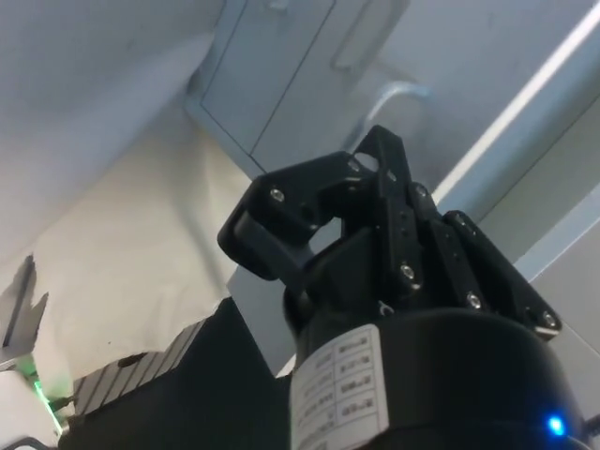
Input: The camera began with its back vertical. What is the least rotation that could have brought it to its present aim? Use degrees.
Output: 19 degrees
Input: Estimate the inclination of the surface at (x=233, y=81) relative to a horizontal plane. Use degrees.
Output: 90 degrees
